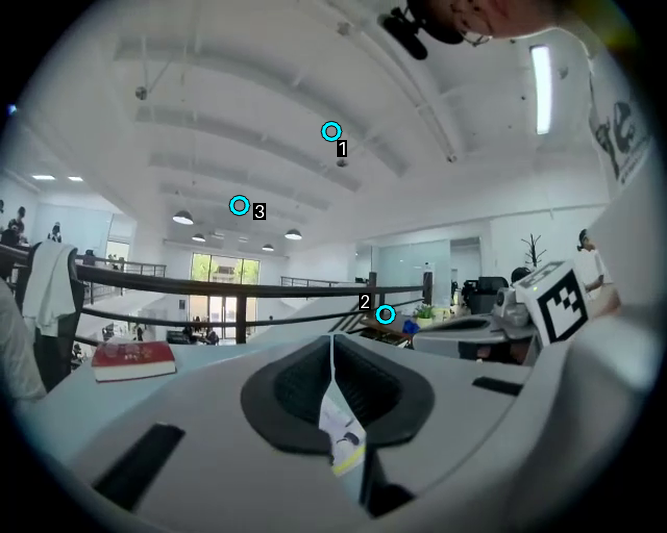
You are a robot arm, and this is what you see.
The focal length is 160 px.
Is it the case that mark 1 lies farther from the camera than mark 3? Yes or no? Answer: No.
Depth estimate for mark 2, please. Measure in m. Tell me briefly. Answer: The estimated depth of mark 2 from the camera is 1.62 metres.
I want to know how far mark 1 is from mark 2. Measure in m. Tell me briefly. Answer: Measured point to point, mark 1 and mark 2 are 3.31 metres apart.
